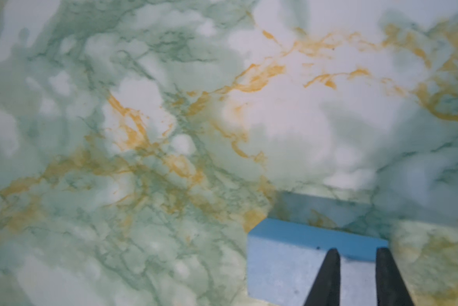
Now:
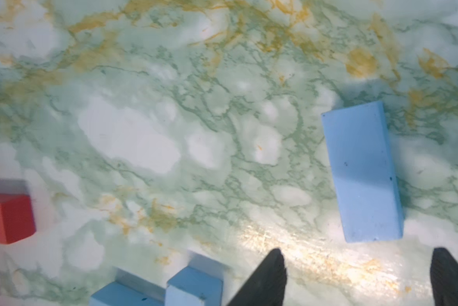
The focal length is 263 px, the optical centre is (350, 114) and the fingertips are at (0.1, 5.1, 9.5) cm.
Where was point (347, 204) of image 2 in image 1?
out of view
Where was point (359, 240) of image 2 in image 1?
out of view
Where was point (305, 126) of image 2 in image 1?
[216, 285]
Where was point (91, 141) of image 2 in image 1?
[31, 299]
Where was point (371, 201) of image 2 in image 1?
out of view
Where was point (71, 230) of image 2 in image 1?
out of view
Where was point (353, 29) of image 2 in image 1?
[244, 191]
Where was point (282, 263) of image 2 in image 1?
out of view
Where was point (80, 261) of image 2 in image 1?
out of view
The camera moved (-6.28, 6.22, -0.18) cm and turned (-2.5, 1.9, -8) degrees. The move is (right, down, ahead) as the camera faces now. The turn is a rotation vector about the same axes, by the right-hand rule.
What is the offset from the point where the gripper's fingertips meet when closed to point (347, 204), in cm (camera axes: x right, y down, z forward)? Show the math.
In image 1: out of view, so can't triangulate
Depth ≈ 12.3 cm
Right of the camera ≈ -0.2 cm
Down from the camera ≈ 4.0 cm
From the fingertips = (right, down, depth) - fingertips = (-0.2, 4.0, 12.3) - (0.1, 5.1, 9.5) = (-0.3, -1.1, 2.8) cm
Between the fingers? no
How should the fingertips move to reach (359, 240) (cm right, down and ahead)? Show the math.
In image 1: out of view, so can't triangulate
Depth ≈ 12.5 cm
Right of the camera ≈ 0.4 cm
Down from the camera ≈ 5.6 cm
From the fingertips = (right, down, depth) - fingertips = (0.4, 5.6, 12.5) - (0.1, 5.1, 9.5) = (0.3, 0.5, 3.0) cm
Between the fingers? no
